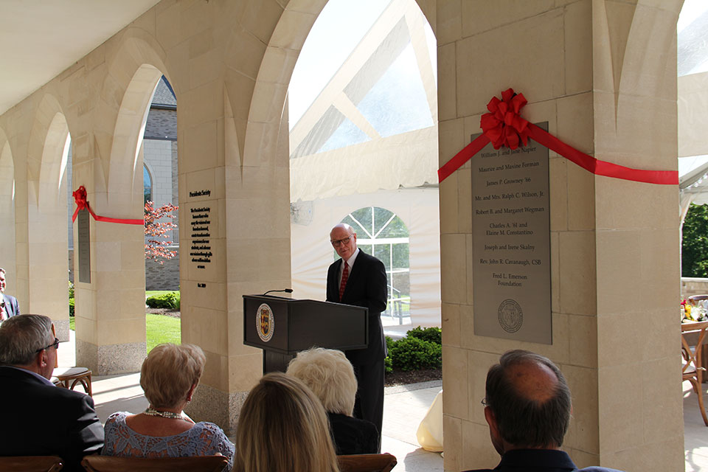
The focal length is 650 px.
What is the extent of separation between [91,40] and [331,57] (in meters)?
4.24

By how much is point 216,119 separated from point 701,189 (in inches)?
209

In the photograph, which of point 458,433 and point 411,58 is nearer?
point 458,433

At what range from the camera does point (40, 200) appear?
34.4 feet

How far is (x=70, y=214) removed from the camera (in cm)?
1391

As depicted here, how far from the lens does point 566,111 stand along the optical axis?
8.77 ft

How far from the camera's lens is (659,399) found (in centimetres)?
276

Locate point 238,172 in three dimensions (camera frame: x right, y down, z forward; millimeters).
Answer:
(-931, -515, 5262)

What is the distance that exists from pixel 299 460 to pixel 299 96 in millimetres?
8663

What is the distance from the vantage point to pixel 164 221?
2417 centimetres

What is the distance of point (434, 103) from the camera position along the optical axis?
6398 mm

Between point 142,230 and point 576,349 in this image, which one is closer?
point 576,349

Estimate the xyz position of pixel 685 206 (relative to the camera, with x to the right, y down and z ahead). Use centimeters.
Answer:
(371, -33, 729)

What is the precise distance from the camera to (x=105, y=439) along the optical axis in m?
2.18

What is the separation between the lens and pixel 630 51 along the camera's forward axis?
8.56 ft

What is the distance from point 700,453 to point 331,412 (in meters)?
3.25

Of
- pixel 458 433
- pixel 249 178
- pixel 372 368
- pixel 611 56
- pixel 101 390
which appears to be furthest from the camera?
pixel 101 390

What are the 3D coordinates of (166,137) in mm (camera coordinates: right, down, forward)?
(-6851, -3594, 23797)

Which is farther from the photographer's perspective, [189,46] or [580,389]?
[189,46]

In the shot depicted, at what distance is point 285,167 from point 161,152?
19.7m

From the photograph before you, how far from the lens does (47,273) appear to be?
1070 cm

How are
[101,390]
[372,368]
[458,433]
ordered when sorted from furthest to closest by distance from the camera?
1. [101,390]
2. [372,368]
3. [458,433]

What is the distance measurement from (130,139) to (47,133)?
3.00 m
